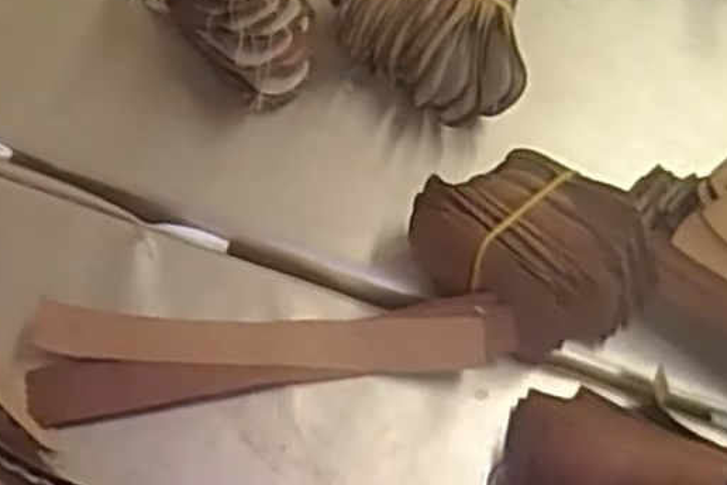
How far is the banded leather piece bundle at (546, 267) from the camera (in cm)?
40.5
